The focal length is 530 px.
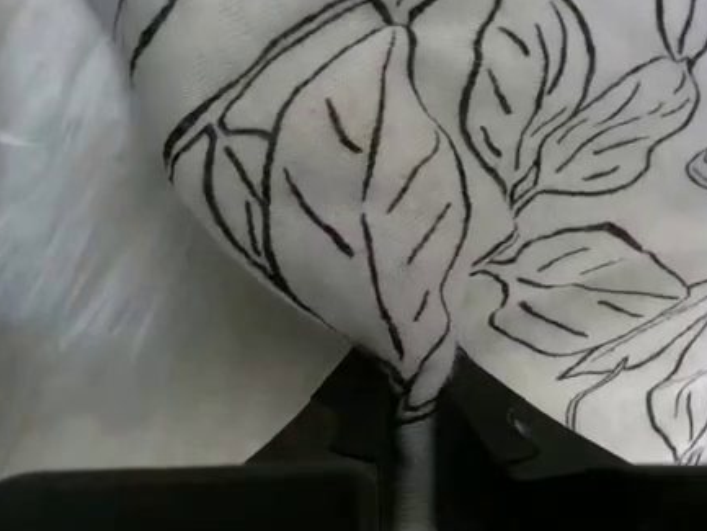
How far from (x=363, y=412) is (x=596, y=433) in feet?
0.317

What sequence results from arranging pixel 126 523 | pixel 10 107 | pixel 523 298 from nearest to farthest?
pixel 126 523 → pixel 10 107 → pixel 523 298

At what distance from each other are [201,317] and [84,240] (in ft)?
0.075

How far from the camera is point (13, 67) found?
0.077m

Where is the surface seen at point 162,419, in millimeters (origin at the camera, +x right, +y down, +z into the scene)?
(-35, 28, 97)

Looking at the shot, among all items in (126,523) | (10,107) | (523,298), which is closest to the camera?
(126,523)

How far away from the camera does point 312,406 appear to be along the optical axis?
0.073 meters

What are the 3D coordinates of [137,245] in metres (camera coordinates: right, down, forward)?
(-0.036, -0.003, 0.087)

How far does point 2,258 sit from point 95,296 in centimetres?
1.4

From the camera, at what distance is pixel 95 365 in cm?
9.1

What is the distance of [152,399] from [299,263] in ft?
0.122

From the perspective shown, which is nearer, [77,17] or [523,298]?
[77,17]

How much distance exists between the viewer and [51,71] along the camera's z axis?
0.079 m

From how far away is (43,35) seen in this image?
0.256 ft

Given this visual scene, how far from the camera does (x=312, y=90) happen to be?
0.297ft

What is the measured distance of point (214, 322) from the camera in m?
0.094

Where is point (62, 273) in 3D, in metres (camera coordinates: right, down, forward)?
(-0.047, 0.001, 0.085)

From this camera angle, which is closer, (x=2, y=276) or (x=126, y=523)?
(x=126, y=523)

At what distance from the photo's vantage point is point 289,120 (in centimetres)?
9.0

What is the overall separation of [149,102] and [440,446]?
0.070 meters

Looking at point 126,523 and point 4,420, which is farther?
point 4,420

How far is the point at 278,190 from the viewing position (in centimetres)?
9.0
